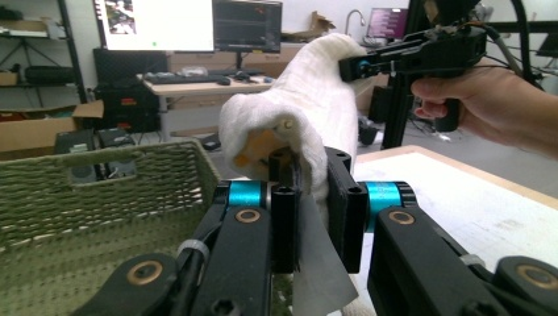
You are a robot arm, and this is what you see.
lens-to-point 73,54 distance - 2.42 meters.
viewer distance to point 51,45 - 2.48 meters.
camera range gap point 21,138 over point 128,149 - 1.64 meters.
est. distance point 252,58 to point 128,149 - 2.45 meters.
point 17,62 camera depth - 2.45 meters.
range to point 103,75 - 2.54 meters.
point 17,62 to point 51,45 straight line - 0.31 meters.
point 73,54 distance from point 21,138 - 0.84 meters.
